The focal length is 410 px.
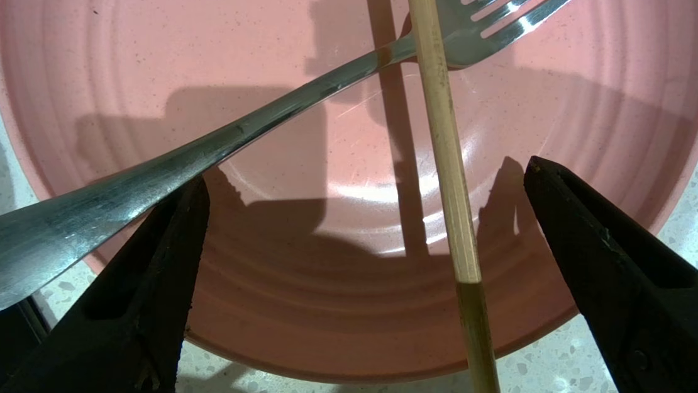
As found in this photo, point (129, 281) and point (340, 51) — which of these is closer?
point (129, 281)

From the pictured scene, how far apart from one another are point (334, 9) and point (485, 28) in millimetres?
49

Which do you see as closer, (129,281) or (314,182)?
(129,281)

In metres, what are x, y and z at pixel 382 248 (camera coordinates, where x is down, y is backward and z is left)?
(0.017, -0.133, -0.011)

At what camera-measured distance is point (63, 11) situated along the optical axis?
0.402 ft

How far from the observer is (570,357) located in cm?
13.5

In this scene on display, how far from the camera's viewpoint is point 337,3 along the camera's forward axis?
0.134m

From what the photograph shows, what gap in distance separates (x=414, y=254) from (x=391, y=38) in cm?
7.2

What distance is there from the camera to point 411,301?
0.411 ft

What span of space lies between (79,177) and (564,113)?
0.150m

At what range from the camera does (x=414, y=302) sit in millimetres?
125

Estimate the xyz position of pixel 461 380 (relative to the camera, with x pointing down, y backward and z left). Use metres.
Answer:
(0.062, -0.137, -0.038)

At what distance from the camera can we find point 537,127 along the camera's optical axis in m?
0.133

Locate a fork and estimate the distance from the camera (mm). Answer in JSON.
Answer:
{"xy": [208, 147], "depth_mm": 112}

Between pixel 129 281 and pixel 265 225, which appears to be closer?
pixel 129 281

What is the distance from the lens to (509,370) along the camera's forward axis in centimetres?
13.6

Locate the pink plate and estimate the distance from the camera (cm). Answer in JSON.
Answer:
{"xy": [134, 59], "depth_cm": 13.1}

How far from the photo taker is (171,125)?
0.436ft

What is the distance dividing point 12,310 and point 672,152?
206 millimetres
